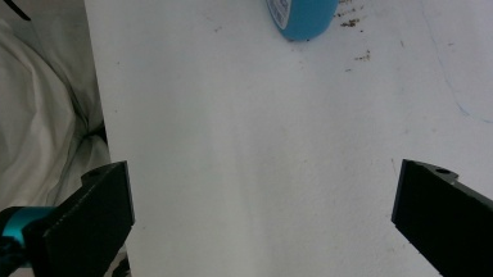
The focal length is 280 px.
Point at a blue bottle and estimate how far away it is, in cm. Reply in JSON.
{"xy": [303, 16], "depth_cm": 21.0}
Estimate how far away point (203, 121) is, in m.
0.251
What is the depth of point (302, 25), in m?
0.221
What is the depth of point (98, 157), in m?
0.410
